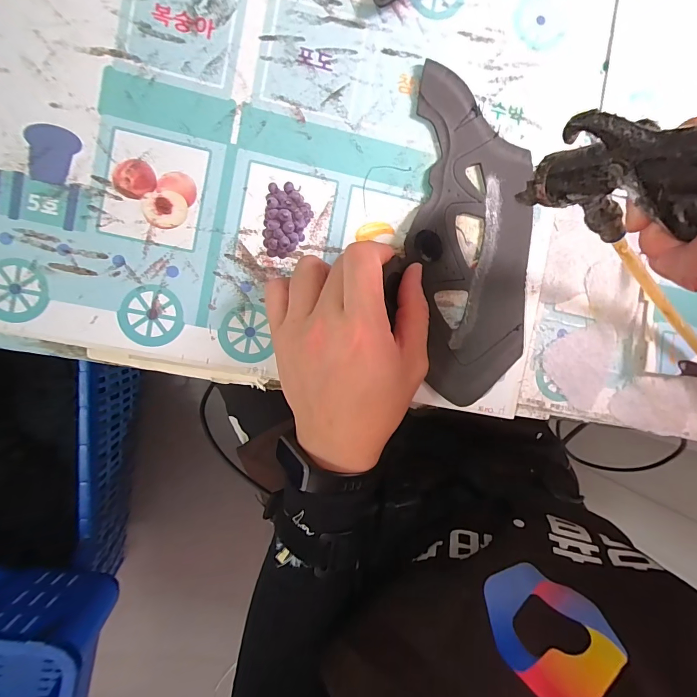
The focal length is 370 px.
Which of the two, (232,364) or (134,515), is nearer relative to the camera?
(232,364)

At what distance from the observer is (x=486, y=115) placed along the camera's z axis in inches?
10.63

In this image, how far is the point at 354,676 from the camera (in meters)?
0.22

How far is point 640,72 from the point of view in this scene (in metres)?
0.28

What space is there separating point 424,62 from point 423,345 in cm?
19.9

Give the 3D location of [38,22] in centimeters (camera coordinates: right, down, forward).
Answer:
(-19.5, -20.6, 23.5)

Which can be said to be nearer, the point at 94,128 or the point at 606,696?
the point at 606,696

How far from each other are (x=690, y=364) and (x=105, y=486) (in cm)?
89.2

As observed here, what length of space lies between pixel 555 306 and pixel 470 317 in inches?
2.67

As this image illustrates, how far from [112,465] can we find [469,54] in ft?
2.87

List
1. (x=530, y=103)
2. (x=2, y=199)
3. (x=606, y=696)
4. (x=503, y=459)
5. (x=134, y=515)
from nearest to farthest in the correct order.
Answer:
(x=606, y=696), (x=2, y=199), (x=530, y=103), (x=503, y=459), (x=134, y=515)

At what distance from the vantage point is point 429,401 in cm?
27.8

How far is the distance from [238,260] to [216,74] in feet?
0.41

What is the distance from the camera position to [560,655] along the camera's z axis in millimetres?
205

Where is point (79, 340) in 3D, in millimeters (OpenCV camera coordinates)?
(-183, -6, 253)

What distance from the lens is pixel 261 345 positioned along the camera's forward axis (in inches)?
10.29

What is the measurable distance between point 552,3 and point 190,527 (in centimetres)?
138.3

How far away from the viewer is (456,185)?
268 mm

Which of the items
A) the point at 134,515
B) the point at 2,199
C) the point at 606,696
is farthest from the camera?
the point at 134,515

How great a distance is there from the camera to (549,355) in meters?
0.28

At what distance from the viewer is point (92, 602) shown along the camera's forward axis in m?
0.58

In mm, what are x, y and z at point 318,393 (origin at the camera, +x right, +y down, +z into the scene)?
(-18, 27, 227)
